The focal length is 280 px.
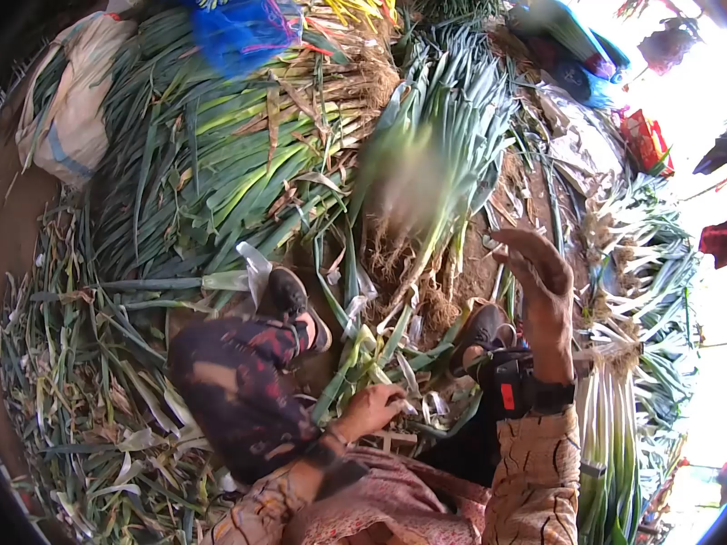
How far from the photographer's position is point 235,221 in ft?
2.32

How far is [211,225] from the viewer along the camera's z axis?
0.66 meters

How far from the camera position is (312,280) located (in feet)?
2.51

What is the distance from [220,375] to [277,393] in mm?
103

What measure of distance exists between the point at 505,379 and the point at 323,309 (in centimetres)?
55.7

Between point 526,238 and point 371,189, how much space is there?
0.60 m

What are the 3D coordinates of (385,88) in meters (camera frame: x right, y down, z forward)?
(0.057, -0.498, 0.635)

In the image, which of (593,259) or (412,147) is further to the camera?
(593,259)

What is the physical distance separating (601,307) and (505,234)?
99.6 centimetres

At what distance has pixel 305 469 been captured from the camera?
312mm

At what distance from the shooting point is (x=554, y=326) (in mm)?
208

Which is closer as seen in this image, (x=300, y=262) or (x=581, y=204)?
(x=300, y=262)

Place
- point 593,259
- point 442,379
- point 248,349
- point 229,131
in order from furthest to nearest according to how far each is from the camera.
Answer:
point 593,259 → point 442,379 → point 229,131 → point 248,349

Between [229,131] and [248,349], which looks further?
[229,131]

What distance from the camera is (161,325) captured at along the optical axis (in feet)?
2.17

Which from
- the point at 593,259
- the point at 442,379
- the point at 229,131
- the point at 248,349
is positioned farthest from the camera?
the point at 593,259

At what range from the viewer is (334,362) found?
0.74m

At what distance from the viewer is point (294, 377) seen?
0.70 meters

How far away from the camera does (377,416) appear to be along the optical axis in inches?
14.86

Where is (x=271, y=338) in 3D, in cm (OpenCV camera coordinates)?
(-15.2, 11.0, 43.8)

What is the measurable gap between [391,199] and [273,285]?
0.40 m

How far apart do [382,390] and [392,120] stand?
2.205 feet

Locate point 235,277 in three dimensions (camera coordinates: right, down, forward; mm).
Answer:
(-360, 16, 729)
